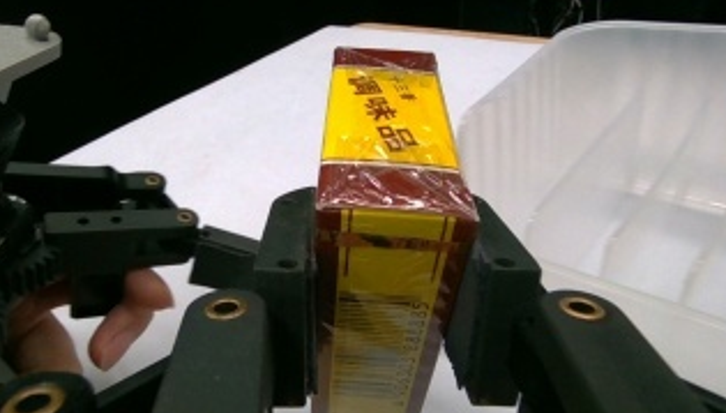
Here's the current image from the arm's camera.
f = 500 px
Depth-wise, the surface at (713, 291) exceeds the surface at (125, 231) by 7.5 cm.
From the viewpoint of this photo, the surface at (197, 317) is 6.7 cm away.
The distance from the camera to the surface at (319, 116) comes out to 44.9 cm.
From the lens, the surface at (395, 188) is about 8.5 cm away.
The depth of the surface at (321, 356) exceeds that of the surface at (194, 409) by 4.7 cm.
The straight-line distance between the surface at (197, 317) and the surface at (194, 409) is 1.8 cm.
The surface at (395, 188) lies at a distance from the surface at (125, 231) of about 11.4 cm.
